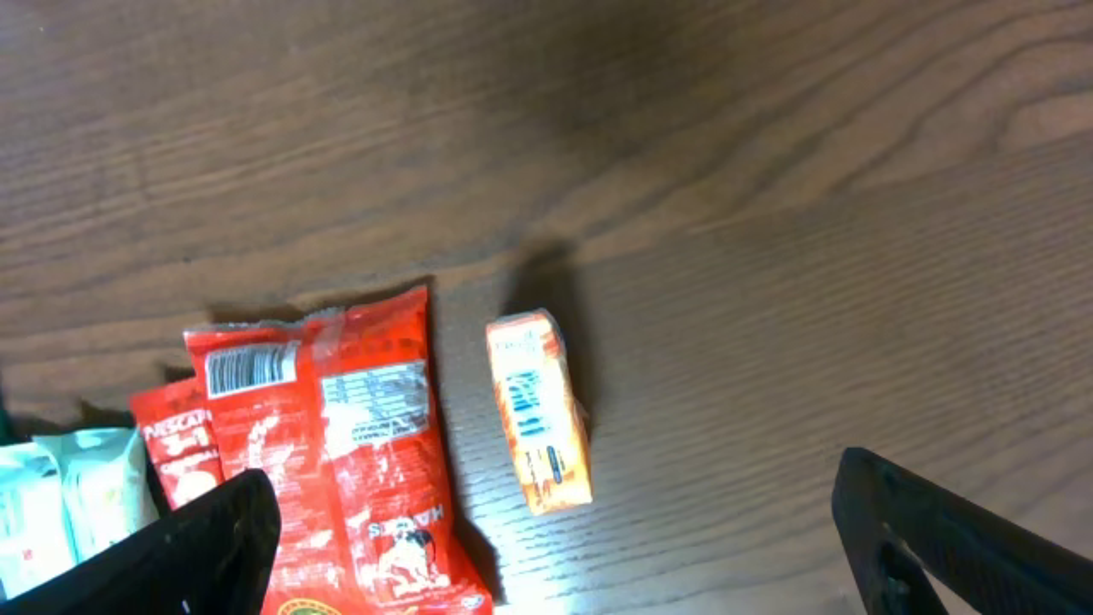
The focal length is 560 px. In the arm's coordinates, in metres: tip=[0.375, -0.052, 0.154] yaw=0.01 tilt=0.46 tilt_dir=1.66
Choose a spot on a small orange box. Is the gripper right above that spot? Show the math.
Small orange box: pixel (540, 410)
Going straight down, the gripper lands at: (553, 407)
Error right in the image: about -0.005 m
Error up in the image: about -0.001 m
Image right, in the arm's axes = (cos(yaw), sin(yaw)) = (cos(0.01), sin(0.01)) = (1.000, 0.010)
Image up, in the arm's axes = (-sin(yaw), cos(yaw)) = (-0.010, 1.000)
Move = error right * image right + error up * image up = -0.005 * (1.000, 0.010) + (-0.001) * (-0.010, 1.000) = (-0.005, -0.001) m
New position = tip + move = (0.375, -0.052) + (-0.005, -0.001) = (0.370, -0.053) m
Distance to move = sqrt((-0.005)^2 + (-0.001)^2) = 0.005 m
Lined up (within 0.02 m)? 0.005 < 0.02, so yes
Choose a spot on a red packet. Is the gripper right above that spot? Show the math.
Red packet: pixel (335, 460)
Going straight down, the gripper lands at: (553, 407)
Error right in the image: about -0.091 m
Error up in the image: about -0.027 m
Image right, in the arm's axes = (cos(yaw), sin(yaw)) = (cos(0.01), sin(0.01)) = (1.000, 0.010)
Image up, in the arm's axes = (-sin(yaw), cos(yaw)) = (-0.010, 1.000)
Move = error right * image right + error up * image up = -0.091 * (1.000, 0.010) + (-0.027) * (-0.010, 1.000) = (-0.091, -0.028) m
New position = tip + move = (0.375, -0.052) + (-0.091, -0.028) = (0.284, -0.080) m
Distance to move = sqrt((-0.091)^2 + (-0.028)^2) = 0.095 m
Lined up (within 0.02 m)? 0.095 >= 0.02, so no
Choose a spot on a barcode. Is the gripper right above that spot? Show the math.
Barcode: pixel (253, 366)
Going straight down, the gripper lands at: (553, 407)
Error right in the image: about -0.129 m
Error up in the image: about 0.011 m
Image right, in the arm's axes = (cos(yaw), sin(yaw)) = (cos(0.01), sin(0.01)) = (1.000, 0.010)
Image up, in the arm's axes = (-sin(yaw), cos(yaw)) = (-0.010, 1.000)
Move = error right * image right + error up * image up = -0.129 * (1.000, 0.010) + 0.011 * (-0.010, 1.000) = (-0.129, 0.010) m
New position = tip + move = (0.375, -0.052) + (-0.129, 0.010) = (0.246, -0.042) m
Distance to move = sqrt((-0.129)^2 + 0.010^2) = 0.129 m
Lined up (within 0.02 m)? 0.129 >= 0.02, so no
